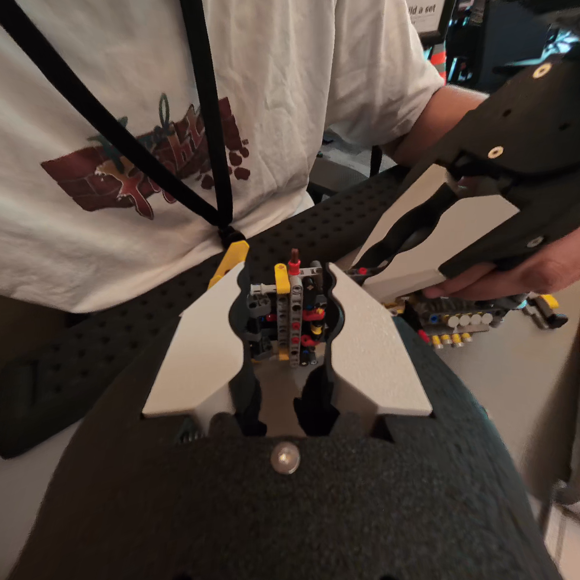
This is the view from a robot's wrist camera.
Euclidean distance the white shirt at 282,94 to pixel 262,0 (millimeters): 65
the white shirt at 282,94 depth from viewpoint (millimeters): 250
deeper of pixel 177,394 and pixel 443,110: pixel 443,110
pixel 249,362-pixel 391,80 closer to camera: pixel 249,362
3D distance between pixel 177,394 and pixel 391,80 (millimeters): 390
